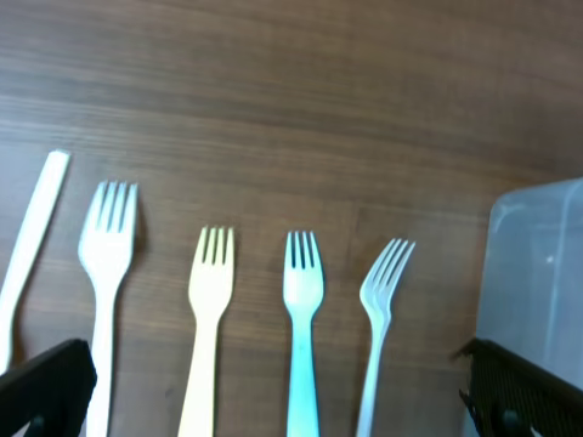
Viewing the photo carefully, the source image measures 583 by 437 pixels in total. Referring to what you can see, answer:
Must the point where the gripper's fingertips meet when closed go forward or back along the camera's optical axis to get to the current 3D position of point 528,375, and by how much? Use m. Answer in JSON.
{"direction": "back", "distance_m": 0.021}

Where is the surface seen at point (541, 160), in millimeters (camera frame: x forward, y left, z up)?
(298, -187, 43)

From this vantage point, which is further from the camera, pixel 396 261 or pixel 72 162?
pixel 396 261

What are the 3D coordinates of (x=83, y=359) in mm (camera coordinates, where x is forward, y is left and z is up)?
(91, 49, -33)

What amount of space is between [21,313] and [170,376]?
95 mm

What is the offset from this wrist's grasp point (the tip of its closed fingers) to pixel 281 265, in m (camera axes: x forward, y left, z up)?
(0.161, 0.004, 0.004)

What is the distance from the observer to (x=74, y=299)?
231mm

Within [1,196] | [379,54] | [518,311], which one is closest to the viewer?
[1,196]

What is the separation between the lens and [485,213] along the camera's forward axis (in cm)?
28.8

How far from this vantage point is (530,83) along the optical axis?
0.297 meters

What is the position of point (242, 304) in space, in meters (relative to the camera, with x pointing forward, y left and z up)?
(0.251, 0.032, -0.055)

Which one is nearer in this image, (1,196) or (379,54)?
(1,196)

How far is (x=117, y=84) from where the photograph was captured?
0.238m

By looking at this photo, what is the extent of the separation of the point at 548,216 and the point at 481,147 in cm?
7.6

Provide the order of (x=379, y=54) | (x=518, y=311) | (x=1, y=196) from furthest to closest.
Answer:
(x=379, y=54)
(x=518, y=311)
(x=1, y=196)

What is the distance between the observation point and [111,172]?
23.6 cm

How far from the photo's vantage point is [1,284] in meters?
0.223

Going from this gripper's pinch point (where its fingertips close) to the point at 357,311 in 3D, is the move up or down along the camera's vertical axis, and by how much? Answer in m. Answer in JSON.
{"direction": "down", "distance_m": 0.029}

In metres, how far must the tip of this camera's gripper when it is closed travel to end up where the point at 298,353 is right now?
0.170

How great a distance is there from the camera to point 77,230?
232 millimetres

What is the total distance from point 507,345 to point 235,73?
0.247 m

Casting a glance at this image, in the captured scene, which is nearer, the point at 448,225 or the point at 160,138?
the point at 160,138

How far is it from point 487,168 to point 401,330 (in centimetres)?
13.3

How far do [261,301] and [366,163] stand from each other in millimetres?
116

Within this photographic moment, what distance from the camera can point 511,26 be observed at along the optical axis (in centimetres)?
29.4

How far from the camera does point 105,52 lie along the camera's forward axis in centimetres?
23.6

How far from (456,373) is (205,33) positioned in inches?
11.31
